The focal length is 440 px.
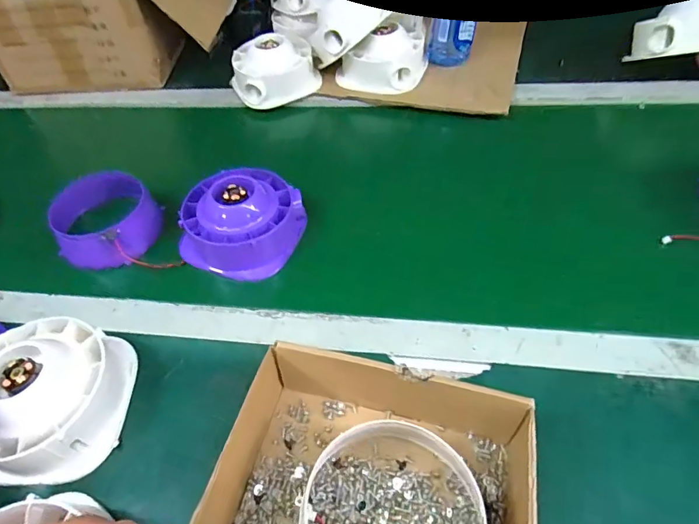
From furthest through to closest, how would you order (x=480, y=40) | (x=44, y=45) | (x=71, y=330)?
1. (x=480, y=40)
2. (x=44, y=45)
3. (x=71, y=330)

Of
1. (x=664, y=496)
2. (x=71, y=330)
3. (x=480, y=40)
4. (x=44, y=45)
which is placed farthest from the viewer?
(x=480, y=40)

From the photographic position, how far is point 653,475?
35.7cm

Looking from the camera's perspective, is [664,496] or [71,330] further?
[71,330]

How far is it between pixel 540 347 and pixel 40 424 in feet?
1.408

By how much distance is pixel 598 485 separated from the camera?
35.4 cm

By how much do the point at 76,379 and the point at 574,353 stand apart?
0.433m

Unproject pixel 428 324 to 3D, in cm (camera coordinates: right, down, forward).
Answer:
(7.6, 6.1, 44.4)

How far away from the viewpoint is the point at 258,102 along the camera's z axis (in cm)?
69.2

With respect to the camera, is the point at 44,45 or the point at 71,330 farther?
the point at 44,45

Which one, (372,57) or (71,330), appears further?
(372,57)

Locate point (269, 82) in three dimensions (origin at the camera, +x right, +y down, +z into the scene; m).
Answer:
(-0.125, -0.277, 0.678)

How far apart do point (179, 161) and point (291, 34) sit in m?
0.292

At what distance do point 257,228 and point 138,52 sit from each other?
0.453 metres

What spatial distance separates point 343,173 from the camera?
0.830 m

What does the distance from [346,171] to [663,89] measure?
493 mm

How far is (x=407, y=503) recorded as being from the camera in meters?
0.334

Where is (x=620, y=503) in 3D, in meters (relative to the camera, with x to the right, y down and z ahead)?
(0.197, 0.176, 0.346)

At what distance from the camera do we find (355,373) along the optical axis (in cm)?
38.1

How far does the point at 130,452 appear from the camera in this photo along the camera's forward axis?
14.32 inches

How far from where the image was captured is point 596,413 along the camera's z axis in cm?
38.6

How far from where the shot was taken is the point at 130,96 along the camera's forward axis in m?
0.728

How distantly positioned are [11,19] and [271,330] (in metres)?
0.630
